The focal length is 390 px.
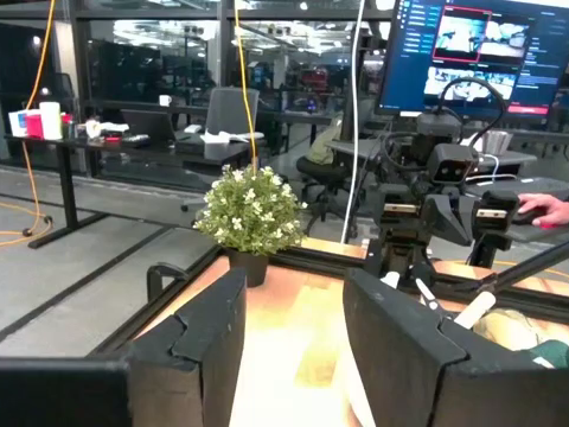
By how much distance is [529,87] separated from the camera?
1.28 meters

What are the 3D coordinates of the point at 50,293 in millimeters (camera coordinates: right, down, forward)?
(-1395, 477, 2172)

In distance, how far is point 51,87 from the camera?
3998 mm

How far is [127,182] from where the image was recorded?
4312 millimetres

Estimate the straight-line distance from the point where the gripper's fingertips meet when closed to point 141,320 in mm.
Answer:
546

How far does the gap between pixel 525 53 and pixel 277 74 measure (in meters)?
2.63

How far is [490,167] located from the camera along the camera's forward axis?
132.5 cm

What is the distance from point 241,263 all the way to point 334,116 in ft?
10.15

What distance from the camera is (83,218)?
3.27m

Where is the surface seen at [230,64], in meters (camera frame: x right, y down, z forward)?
(-0.511, -1.393, 3.568)

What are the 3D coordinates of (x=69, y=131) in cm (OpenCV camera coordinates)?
(-140.4, -53.8, 240.0)

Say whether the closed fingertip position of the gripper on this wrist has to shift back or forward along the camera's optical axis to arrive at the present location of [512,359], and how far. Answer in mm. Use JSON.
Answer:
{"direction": "back", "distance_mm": 48}

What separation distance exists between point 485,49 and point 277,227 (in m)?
0.97

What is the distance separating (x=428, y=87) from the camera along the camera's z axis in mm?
1197

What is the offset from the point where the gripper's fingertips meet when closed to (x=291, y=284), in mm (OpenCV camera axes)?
(9, 120, 652)

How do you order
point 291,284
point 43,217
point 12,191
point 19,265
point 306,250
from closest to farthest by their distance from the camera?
point 291,284 → point 306,250 → point 19,265 → point 43,217 → point 12,191

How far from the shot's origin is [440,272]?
833mm

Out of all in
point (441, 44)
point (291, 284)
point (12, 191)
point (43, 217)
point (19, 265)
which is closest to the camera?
point (291, 284)

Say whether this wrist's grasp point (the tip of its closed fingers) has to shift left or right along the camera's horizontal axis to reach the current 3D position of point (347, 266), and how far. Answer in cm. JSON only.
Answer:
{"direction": "right", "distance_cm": 13.1}

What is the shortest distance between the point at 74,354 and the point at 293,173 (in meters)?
2.60

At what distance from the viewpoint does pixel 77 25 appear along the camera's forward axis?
3.80 meters

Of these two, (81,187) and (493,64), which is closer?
(493,64)

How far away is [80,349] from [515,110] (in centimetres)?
204.6

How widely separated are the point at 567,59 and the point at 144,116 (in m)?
2.14

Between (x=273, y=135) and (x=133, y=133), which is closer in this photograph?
(x=133, y=133)

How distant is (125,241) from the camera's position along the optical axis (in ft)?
9.62

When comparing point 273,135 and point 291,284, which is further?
point 273,135
